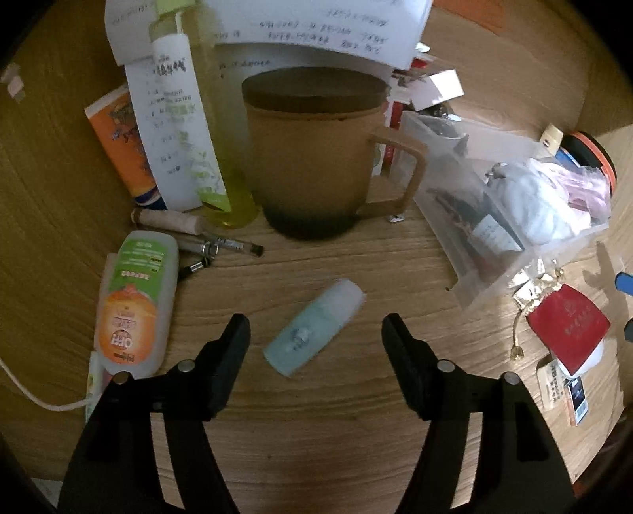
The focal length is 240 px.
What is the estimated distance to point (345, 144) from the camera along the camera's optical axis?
0.392ft

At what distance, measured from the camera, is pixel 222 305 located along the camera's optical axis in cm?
15.6

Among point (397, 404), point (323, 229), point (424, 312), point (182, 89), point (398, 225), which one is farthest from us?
point (398, 225)

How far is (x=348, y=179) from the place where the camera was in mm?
142

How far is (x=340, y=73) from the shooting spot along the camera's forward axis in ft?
0.425

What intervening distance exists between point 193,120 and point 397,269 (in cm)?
17.2

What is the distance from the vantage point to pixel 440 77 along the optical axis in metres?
0.182

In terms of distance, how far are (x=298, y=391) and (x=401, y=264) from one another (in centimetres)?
11.7

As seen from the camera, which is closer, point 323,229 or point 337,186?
point 337,186

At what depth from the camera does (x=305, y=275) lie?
171 millimetres

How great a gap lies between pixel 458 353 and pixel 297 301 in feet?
0.384

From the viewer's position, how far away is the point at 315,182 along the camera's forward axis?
0.457ft

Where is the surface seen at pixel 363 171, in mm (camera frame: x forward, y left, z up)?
(144, -29, 53)

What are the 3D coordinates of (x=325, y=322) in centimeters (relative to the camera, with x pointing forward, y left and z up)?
(13.7, -0.5, -3.8)

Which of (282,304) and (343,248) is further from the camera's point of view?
(343,248)

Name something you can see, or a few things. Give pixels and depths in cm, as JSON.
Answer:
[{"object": "desk", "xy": [316, 435], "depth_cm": 10.9}, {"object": "small pale-green bottle", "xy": [314, 328], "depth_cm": 13.5}]

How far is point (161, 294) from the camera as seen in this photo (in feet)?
0.446

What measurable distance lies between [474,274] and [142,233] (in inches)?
9.36
